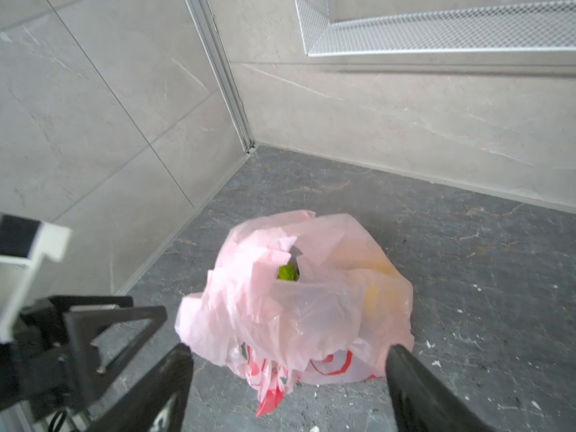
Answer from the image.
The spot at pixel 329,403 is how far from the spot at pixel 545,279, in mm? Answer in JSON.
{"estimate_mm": 394}
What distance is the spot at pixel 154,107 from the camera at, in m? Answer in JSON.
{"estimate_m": 0.588}
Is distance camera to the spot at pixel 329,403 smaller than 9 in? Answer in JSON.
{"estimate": false}
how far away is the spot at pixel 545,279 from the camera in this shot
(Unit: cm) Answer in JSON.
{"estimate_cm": 38.7}
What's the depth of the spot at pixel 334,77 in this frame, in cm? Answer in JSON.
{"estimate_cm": 54.9}
